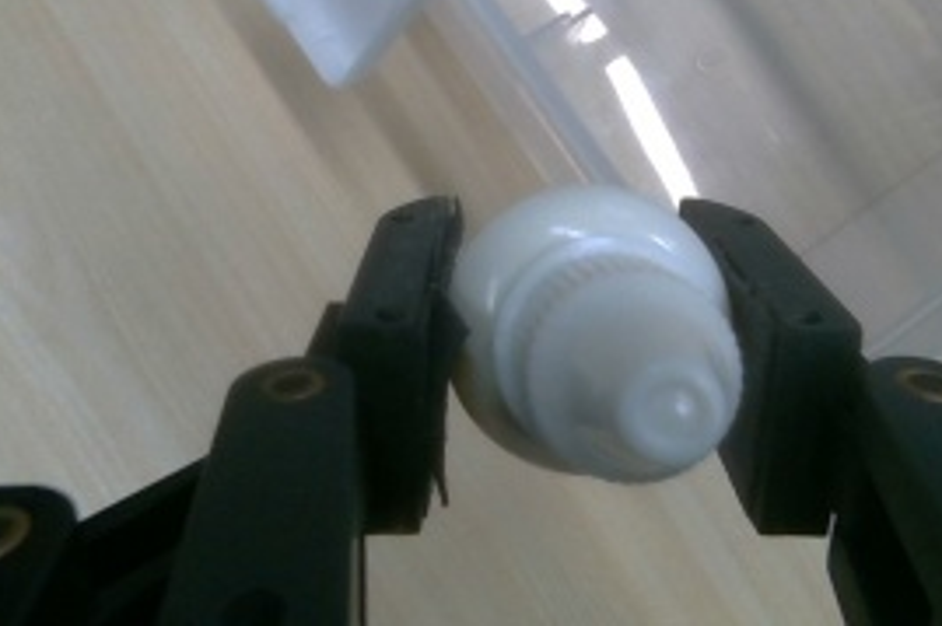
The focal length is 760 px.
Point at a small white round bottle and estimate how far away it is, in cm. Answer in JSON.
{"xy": [593, 326], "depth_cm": 7.0}
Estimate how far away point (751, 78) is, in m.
0.259
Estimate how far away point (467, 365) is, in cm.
8.3
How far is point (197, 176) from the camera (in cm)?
24.9
